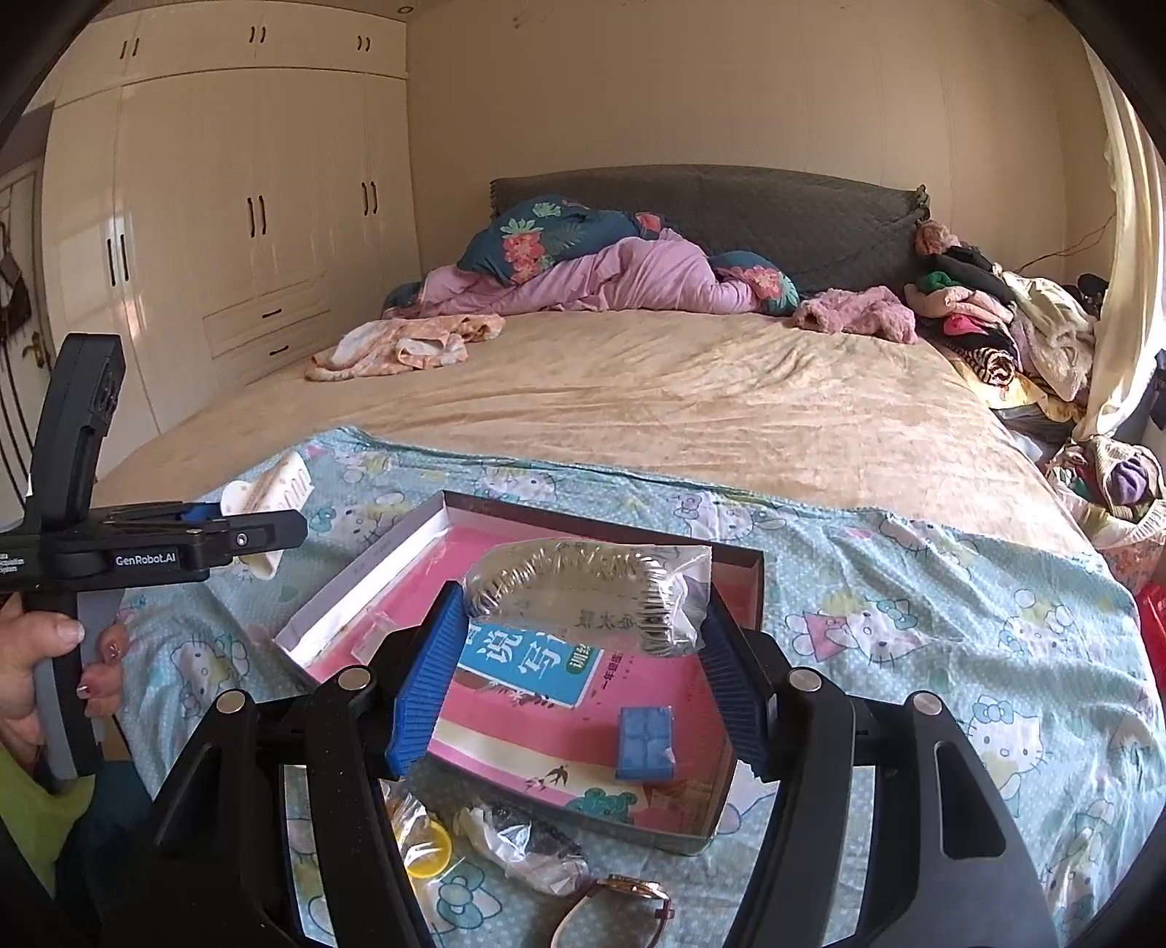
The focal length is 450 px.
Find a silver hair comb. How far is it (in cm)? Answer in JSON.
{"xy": [583, 591], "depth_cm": 10.5}
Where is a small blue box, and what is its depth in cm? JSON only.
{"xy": [645, 743], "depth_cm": 20.7}
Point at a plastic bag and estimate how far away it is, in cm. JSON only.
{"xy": [525, 839], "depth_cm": 16.6}
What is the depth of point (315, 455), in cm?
57.4
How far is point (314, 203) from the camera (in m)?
1.771
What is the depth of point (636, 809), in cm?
19.3
